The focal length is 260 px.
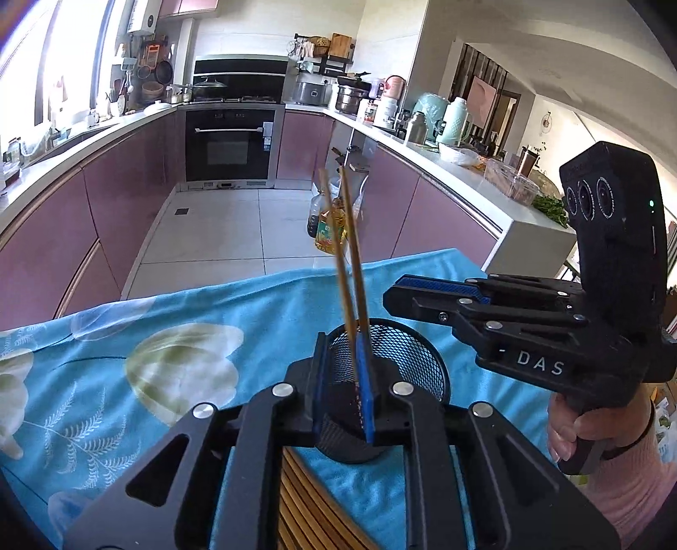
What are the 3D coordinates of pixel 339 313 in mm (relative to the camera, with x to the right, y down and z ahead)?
(-2, 47, 308)

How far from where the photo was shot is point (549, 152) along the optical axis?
3052 millimetres

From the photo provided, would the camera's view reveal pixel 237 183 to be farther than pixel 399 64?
Yes

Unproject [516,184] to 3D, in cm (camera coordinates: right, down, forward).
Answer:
(57.5, -29.3, 68.1)

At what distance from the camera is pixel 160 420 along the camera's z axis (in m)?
0.160

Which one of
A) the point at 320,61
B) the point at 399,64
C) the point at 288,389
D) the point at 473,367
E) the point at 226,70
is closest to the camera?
the point at 288,389

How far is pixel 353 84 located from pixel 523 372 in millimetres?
2035

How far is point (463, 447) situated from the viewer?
60 mm

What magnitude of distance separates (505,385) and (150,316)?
0.425 metres

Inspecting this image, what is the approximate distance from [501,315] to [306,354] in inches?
7.77

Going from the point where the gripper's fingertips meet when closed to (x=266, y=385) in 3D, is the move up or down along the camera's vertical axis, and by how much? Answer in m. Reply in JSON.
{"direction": "down", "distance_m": 0.069}

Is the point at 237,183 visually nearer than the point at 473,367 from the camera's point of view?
No

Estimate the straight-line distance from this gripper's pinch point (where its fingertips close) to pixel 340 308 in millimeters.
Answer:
184

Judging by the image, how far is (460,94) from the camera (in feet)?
8.435

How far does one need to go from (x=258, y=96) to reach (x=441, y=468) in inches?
101.18

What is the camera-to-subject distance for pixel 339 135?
1.695 meters

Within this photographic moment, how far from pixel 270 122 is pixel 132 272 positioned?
153.4cm

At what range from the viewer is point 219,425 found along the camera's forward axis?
0.063 meters

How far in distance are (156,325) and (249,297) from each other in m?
0.116

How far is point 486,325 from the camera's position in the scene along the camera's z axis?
94mm

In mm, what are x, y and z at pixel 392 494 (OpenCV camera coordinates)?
(42, 185, 156)

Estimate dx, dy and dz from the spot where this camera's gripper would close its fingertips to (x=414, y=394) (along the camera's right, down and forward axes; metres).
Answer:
(0.024, 0.004, -0.055)

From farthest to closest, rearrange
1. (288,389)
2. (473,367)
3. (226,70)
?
(226,70), (473,367), (288,389)

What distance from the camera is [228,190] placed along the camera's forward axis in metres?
2.078

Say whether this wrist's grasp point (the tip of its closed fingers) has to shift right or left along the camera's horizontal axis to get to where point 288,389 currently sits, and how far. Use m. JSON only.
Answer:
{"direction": "left", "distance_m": 0.017}

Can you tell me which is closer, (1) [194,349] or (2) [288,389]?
(2) [288,389]

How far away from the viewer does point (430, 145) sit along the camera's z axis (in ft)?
4.035
